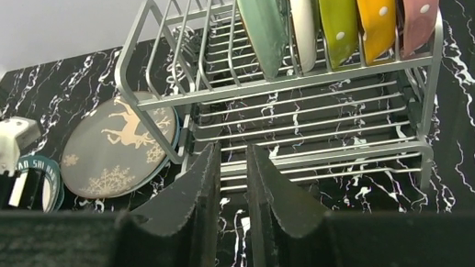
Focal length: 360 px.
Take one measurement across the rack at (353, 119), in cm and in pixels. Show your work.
Actual size ≈ 31.5 cm
Edges: (116, 78), (433, 106)
Size in pixels = √((433 - 116)² + (106 - 78)²) = 318 px
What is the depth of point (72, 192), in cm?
60.6
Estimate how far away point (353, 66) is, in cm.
32.3
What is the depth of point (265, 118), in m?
0.579
